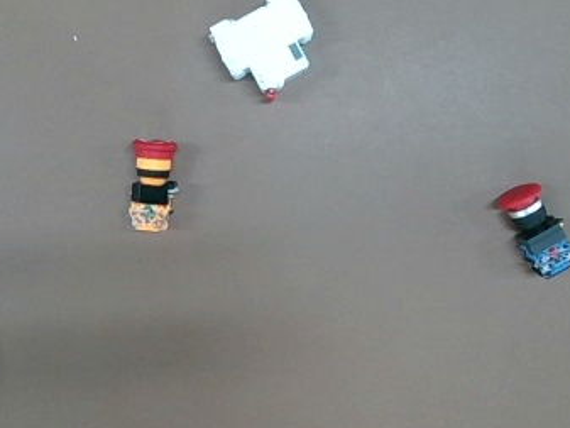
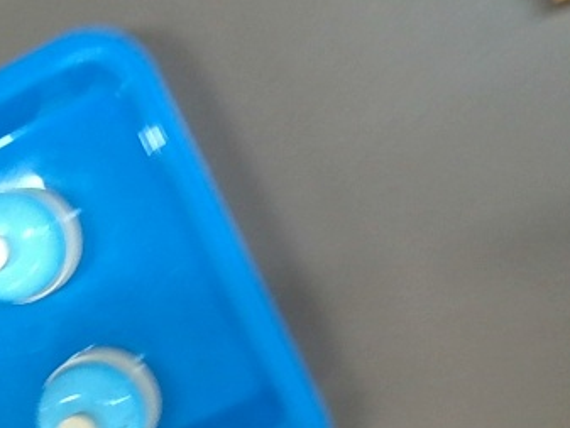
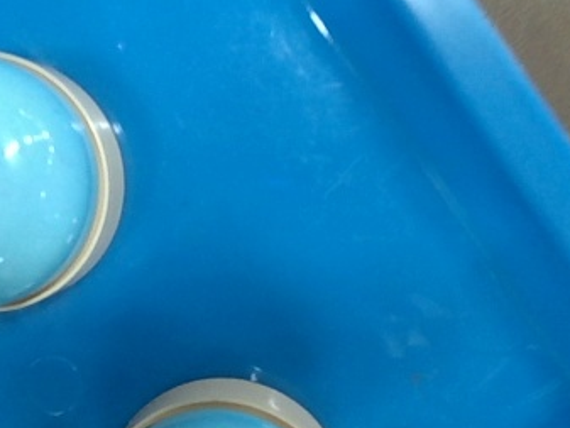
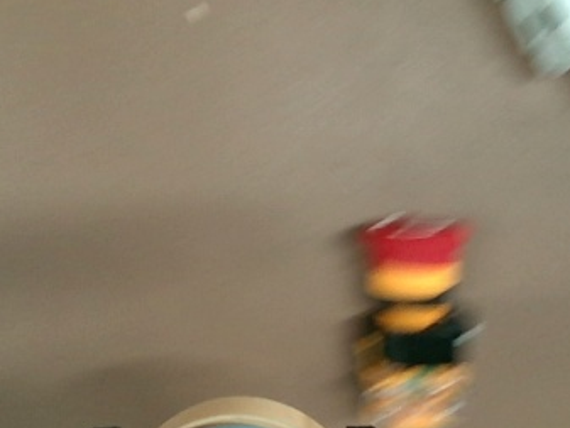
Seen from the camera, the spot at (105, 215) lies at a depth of 26cm.
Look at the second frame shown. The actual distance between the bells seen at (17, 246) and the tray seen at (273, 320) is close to 13cm.
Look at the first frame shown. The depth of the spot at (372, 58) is 57cm.
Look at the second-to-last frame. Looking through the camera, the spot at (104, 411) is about 18cm away.
